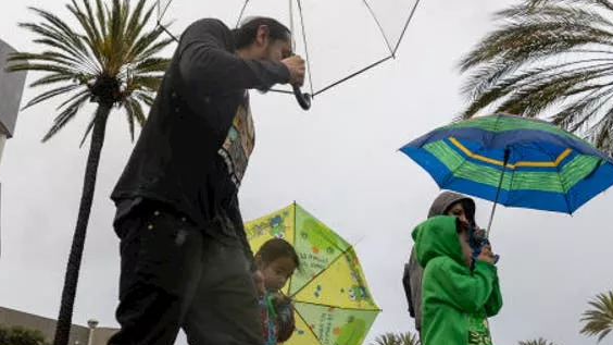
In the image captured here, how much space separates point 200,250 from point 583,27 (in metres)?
11.5

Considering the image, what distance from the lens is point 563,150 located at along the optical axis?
5.32 meters

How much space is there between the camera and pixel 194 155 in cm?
222

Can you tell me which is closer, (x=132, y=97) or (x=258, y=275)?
(x=258, y=275)

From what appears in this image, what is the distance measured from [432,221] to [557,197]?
322 centimetres

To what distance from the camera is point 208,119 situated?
2253 millimetres

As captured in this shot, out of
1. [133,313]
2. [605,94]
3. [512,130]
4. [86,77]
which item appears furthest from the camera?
[86,77]

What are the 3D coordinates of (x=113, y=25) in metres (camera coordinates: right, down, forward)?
(-5.93, -4.43, 18.91)

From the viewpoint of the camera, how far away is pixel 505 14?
1196 centimetres

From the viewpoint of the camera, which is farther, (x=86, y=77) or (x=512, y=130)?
(x=86, y=77)

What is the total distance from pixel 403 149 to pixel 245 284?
3.95m

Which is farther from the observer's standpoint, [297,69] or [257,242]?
[257,242]

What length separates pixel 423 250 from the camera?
9.55 ft

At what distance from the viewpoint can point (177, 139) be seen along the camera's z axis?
2.24m

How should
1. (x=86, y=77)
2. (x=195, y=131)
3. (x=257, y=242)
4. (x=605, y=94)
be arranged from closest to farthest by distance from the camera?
(x=195, y=131), (x=257, y=242), (x=605, y=94), (x=86, y=77)

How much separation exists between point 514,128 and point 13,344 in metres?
33.9

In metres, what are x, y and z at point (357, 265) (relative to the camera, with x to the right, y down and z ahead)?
(0.65, 1.21, 7.74)

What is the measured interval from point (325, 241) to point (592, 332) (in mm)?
44054

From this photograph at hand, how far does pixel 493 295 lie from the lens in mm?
2877

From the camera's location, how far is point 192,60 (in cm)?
220

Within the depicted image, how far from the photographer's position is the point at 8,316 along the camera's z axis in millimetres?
44428

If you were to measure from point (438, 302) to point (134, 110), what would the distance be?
711 inches

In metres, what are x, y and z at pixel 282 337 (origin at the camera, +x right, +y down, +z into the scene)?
(-0.17, 1.16, 4.14)
